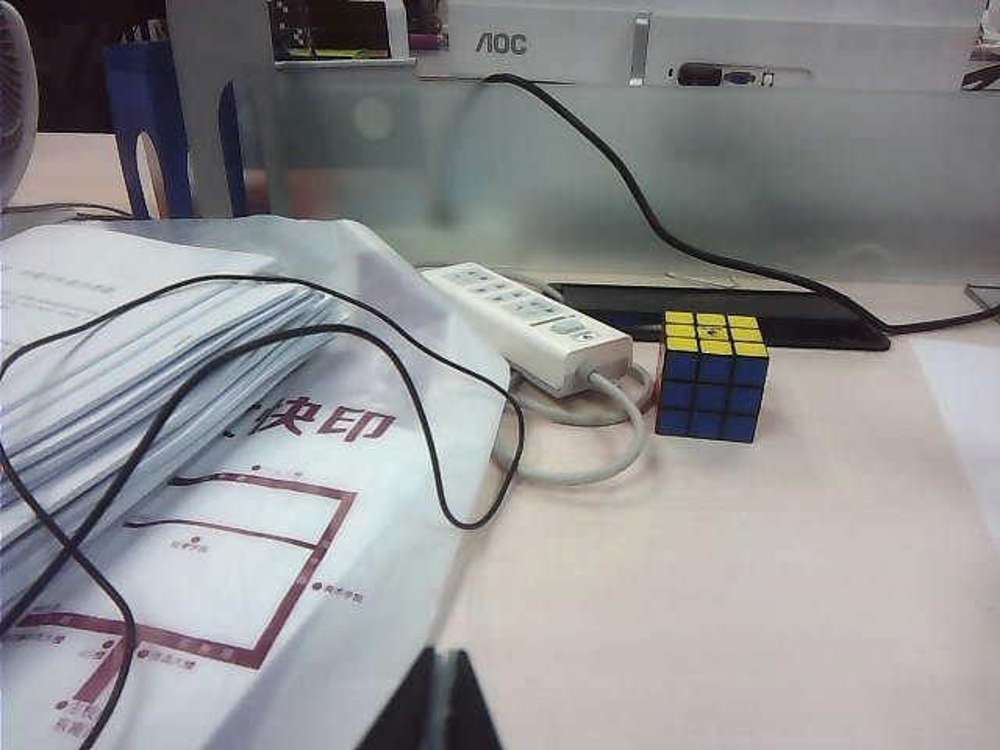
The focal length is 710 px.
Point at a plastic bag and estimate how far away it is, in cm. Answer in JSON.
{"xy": [189, 471], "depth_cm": 34.1}
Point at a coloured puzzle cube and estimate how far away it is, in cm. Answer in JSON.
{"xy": [711, 374], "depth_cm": 40.5}
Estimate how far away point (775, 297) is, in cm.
61.6
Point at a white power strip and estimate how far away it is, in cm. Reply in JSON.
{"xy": [532, 324], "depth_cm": 46.8}
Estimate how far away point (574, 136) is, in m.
0.618
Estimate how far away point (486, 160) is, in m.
0.635
